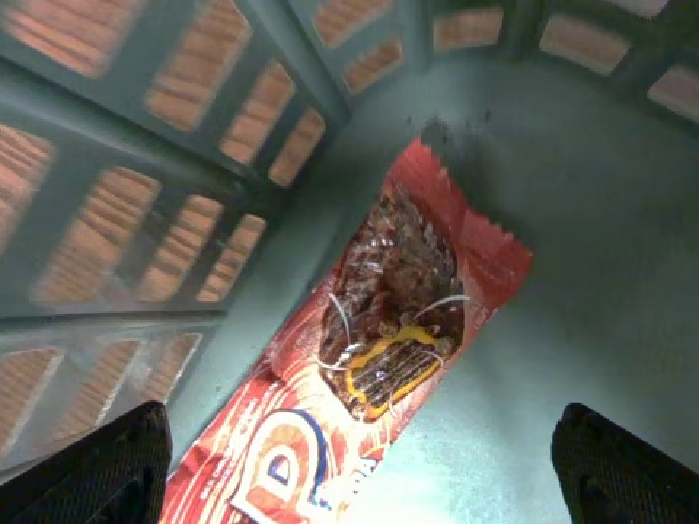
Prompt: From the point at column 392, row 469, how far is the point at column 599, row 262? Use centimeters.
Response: 8.6

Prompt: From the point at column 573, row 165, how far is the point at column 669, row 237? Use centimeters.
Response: 3.3

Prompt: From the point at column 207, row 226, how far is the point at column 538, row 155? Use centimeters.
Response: 9.6

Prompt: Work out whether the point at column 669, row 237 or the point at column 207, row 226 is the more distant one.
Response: point at column 669, row 237

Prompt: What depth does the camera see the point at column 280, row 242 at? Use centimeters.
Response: 13.7

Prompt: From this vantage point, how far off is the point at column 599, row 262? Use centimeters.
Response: 13.4

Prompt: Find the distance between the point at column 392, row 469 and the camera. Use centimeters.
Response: 14.1

